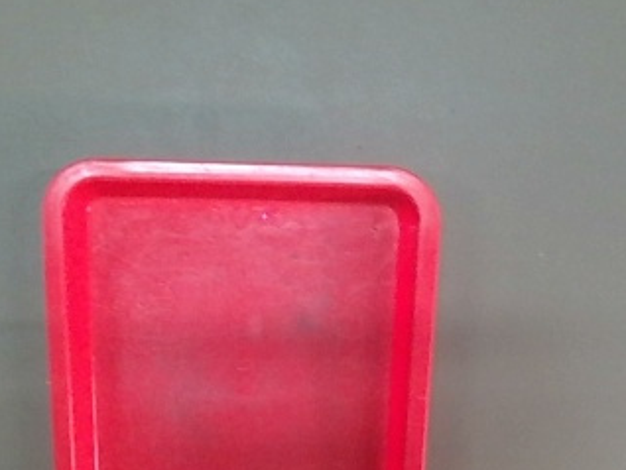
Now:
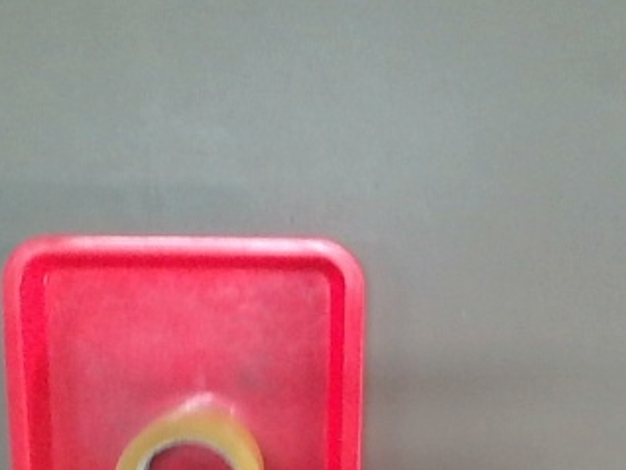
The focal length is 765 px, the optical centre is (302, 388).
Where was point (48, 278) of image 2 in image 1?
[91, 207]
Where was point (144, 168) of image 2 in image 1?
[199, 86]
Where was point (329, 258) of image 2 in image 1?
[403, 190]
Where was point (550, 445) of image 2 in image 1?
[625, 398]
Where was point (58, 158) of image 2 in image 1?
[103, 72]
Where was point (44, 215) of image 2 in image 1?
[87, 137]
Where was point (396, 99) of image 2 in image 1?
[480, 13]
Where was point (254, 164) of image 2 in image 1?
[322, 84]
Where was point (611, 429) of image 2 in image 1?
out of view
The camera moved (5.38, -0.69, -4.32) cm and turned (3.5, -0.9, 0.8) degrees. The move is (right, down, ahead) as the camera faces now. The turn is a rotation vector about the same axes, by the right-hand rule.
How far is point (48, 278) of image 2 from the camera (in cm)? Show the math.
Same point in image 1: (91, 207)
Lens distortion: small
Corrected for the turn = (91, 207) rotated by (-3.5, 0.9, -0.8) degrees = (104, 259)
Disparity in x = 104 - 48 = 56 px
Pixels from centre = 104 - 302 = -198 px
Depth = (focal length * move right - pixels from centre * move ahead) / disparity = (765 * 5.38 - (-198) * (-4.32)) / 56 = (4115.7 - 855.36) / 56 = 3260.34 / 56 = 58.2 cm
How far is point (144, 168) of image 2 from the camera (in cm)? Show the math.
Same point in image 1: (199, 86)
Lens distortion: small
Corrected for the turn = (199, 86) rotated by (-3.5, 0.9, -0.8) degrees = (210, 141)
Disparity in x = 210 - 144 = 66 px
Pixels from centre = 210 - 302 = -92 px
Depth = (focal length * move right - pixels from centre * move ahead) / disparity = (765 * 5.38 - (-92) * (-4.32)) / 66 = (4115.7 - 397.44) / 66 = 3718.26 / 66 = 56.3 cm
